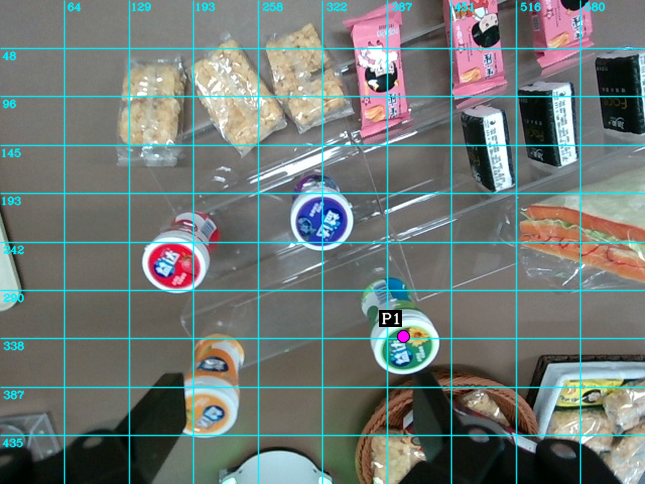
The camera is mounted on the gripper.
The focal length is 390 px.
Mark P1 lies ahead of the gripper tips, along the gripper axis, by 0.156 m.
